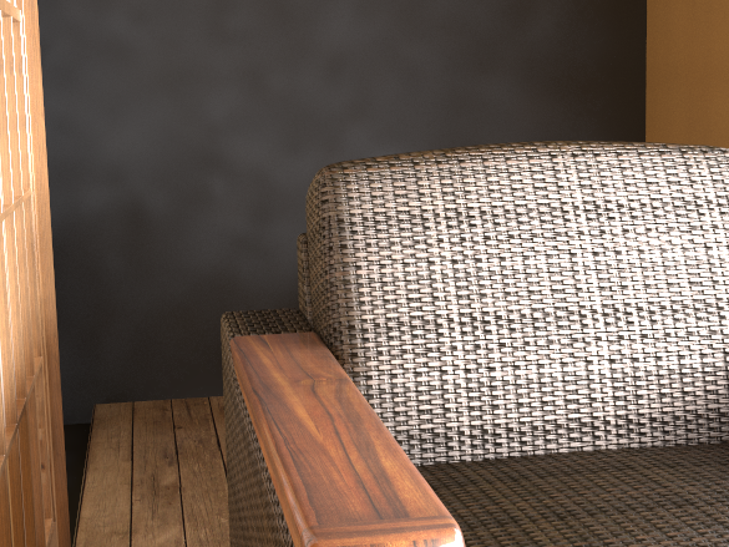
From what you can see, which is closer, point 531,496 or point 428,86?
point 531,496

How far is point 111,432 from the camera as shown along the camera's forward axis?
2.81 meters

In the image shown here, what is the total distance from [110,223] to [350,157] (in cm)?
70

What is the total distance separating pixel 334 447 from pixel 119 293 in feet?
6.90

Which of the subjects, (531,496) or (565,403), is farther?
(565,403)

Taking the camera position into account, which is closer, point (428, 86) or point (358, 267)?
point (358, 267)

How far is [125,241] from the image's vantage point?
3015mm

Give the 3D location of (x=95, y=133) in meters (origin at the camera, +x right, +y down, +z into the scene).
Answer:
(-0.73, -0.38, 2.95)

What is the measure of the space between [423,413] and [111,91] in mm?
1821

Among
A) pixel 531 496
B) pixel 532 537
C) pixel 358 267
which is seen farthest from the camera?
pixel 358 267

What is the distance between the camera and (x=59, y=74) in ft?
9.54

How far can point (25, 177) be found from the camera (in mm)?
1832

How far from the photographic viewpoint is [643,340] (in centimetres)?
149

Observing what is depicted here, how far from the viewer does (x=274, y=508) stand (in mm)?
1048

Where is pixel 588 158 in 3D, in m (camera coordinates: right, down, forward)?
(0.31, -0.16, 1.56)

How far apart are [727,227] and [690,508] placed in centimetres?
50

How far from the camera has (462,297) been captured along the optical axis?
146 cm

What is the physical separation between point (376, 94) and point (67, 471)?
1316mm

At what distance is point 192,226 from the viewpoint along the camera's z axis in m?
3.05

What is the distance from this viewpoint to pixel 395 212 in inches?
58.4

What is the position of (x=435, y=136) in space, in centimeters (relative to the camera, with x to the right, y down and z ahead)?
(20, -39, 314)

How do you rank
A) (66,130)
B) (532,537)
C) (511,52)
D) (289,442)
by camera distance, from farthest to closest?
(511,52), (66,130), (532,537), (289,442)

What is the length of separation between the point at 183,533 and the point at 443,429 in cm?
92
